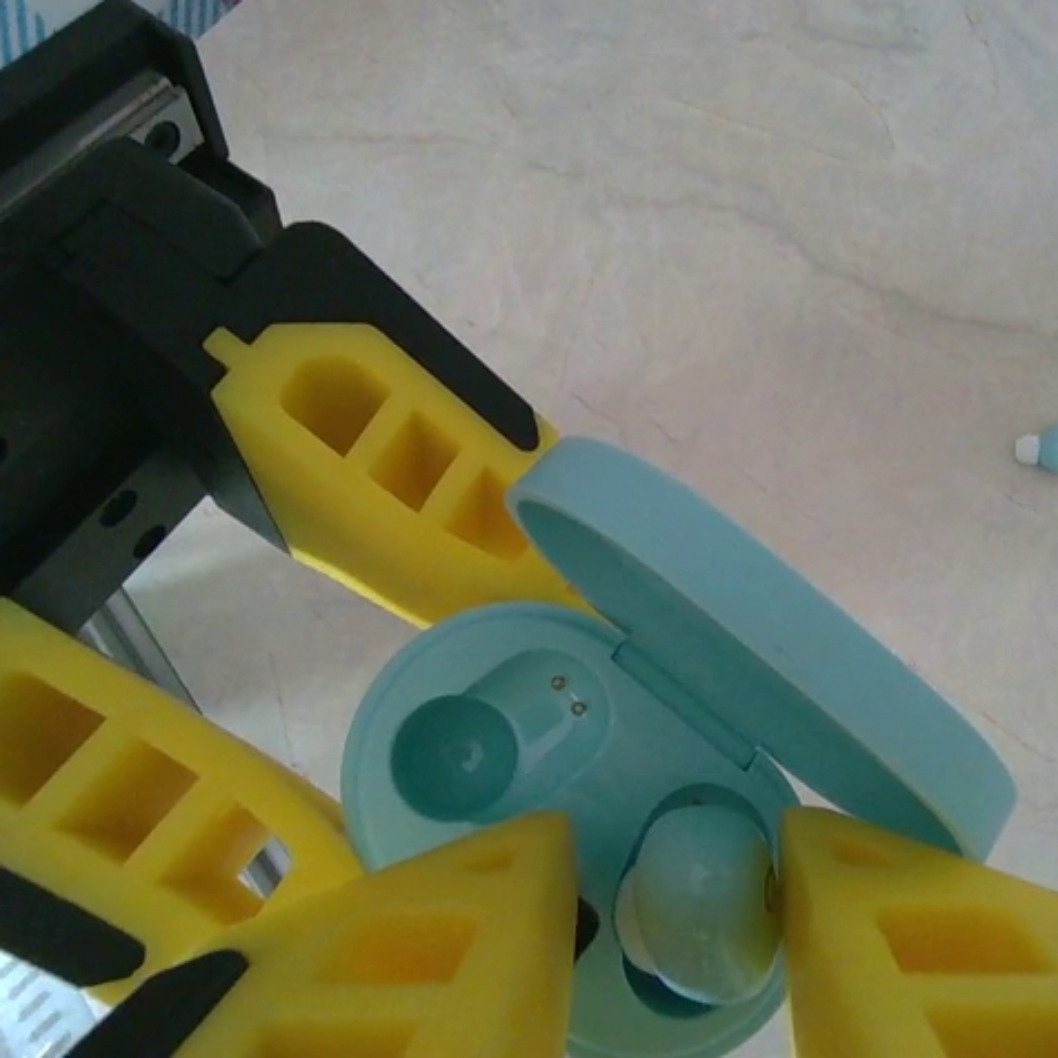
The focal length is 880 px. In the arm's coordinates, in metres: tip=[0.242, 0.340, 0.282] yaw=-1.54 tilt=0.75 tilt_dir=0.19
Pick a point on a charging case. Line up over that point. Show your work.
Charging case: pixel (723, 679)
Going straight down, the gripper lands at: (670, 856)
Error right in the image ≈ 0.006 m
Error up in the image ≈ 0.020 m
Image right, in the arm's axes = (cos(yaw), sin(yaw)) = (cos(-1.54), sin(-1.54)) = (0.031, -1.000)
Image up, in the arm's axes = (-sin(yaw), cos(yaw)) = (1.000, 0.031)
Move = error right · image right + error up · image up = 0.006 · (0.031, -1.000) + 0.020 · (1.000, 0.031) = (0.020, -0.005) m
Goal = tip + move = (0.242, 0.340) + (0.020, -0.005) = (0.262, 0.335) m
Length of the move = √(0.020² + (-0.005)²) = 0.021 m
Lined up before moving (within 0.02 m)? 0.021 ≥ 0.02, so no
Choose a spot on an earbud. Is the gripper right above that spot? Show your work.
Earbud: pixel (699, 925)
Going straight down, the gripper lands at: (670, 856)
Error right in the image ≈ 0.003 m
Error up in the image ≈ -0.006 m
Image right, in the arm's axes = (cos(yaw), sin(yaw)) = (cos(-1.54), sin(-1.54)) = (0.031, -1.000)
Image up, in the arm's axes = (-sin(yaw), cos(yaw)) = (1.000, 0.031)
Move = error right · image right + error up · image up = 0.003 · (0.031, -1.000) + (-0.006) · (1.000, 0.031) = (-0.006, -0.003) m
Goal = tip + move = (0.242, 0.340) + (-0.006, -0.003) = (0.236, 0.337) m
Length of the move = √((-0.006)² + (-0.003)²) = 0.007 m
Lined up (within 0.02 m)? 0.007 < 0.02, so yes
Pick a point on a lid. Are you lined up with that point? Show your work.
Lid: pixel (723, 619)
Going straight down, the gripper lands at: (670, 856)
Error right in the image ≈ 0.008 m
Error up in the image ≈ 0.022 m
Image right, in the arm's axes = (cos(yaw), sin(yaw)) = (cos(-1.54), sin(-1.54)) = (0.031, -1.000)
Image up, in the arm's axes = (-sin(yaw), cos(yaw)) = (1.000, 0.031)
Move = error right · image right + error up · image up = 0.008 · (0.031, -1.000) + 0.022 · (1.000, 0.031) = (0.022, -0.007) m
Goal = tip + move = (0.242, 0.340) + (0.022, -0.007) = (0.264, 0.333) m
Length of the move = √(0.022² + (-0.007)²) = 0.023 m
Lined up (within 0.02 m)? 0.023 ≥ 0.02, so no
